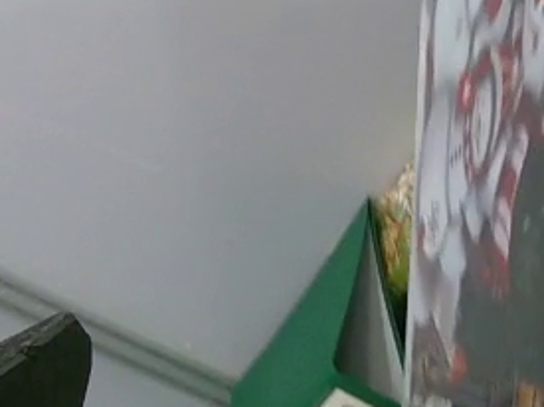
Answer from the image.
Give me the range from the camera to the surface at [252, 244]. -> ~83.9 centimetres
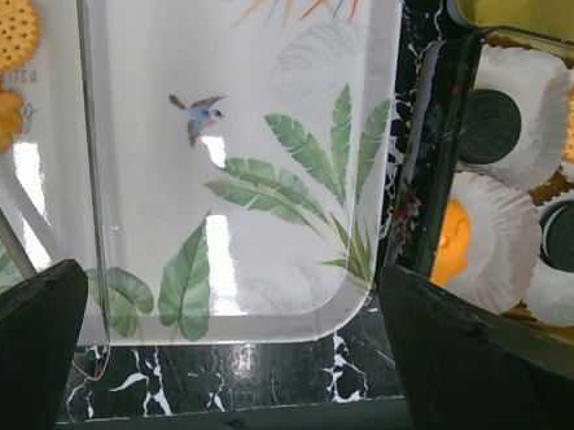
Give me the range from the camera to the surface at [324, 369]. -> ~33.5 centimetres
